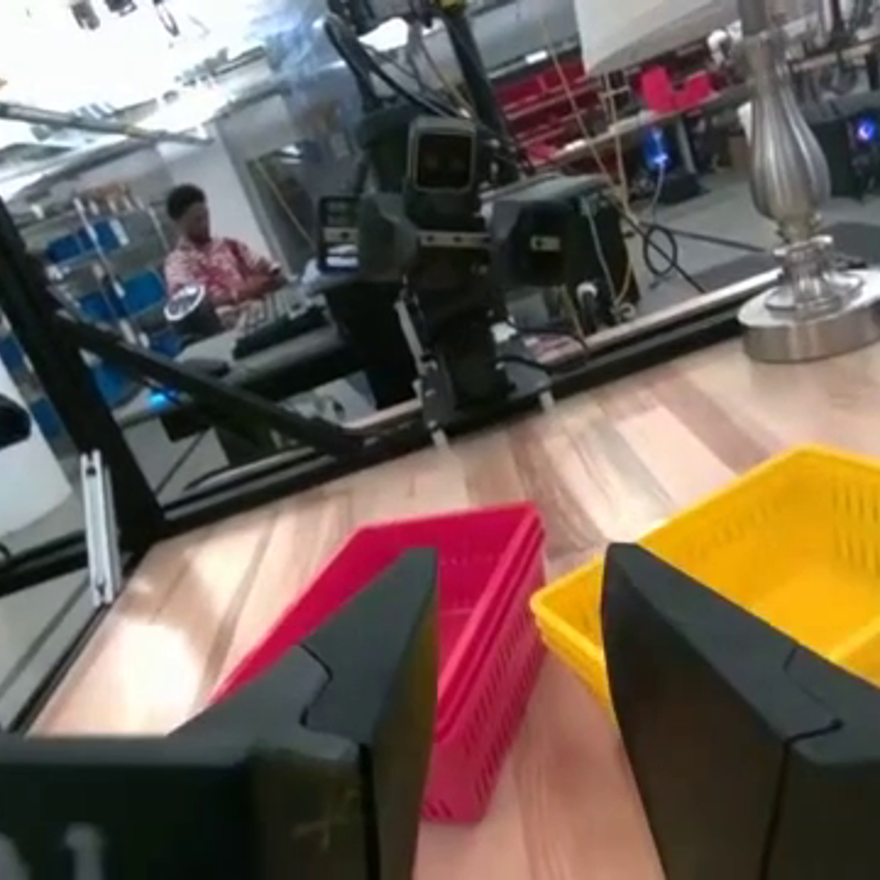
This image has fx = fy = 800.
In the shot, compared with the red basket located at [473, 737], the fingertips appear higher.
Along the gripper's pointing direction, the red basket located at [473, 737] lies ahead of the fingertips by 16.0 cm.
